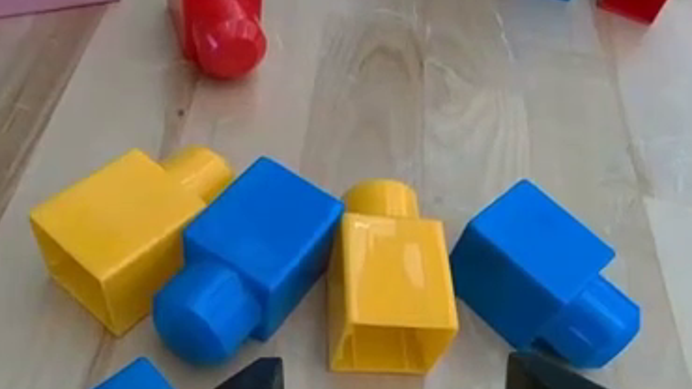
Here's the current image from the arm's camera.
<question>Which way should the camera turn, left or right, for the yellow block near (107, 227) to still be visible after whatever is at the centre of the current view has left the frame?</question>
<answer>left</answer>
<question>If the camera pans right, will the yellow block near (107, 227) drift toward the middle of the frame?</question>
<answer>no</answer>
